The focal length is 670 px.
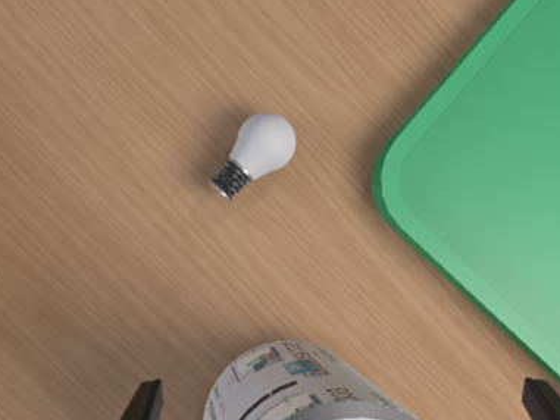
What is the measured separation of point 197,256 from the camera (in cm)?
29.0

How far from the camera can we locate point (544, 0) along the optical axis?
31.6 centimetres

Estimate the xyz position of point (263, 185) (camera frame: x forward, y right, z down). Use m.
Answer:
(0.295, -0.007, -0.010)

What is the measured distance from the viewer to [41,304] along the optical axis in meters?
0.279

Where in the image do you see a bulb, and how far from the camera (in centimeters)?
(255, 153), 27.3 centimeters

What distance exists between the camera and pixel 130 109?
0.940 feet

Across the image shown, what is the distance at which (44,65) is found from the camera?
281 millimetres

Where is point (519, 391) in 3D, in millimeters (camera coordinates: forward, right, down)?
(314, 114, 87)

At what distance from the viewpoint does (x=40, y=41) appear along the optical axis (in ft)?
0.921

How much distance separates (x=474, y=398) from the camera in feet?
1.018

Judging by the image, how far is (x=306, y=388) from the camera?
209mm
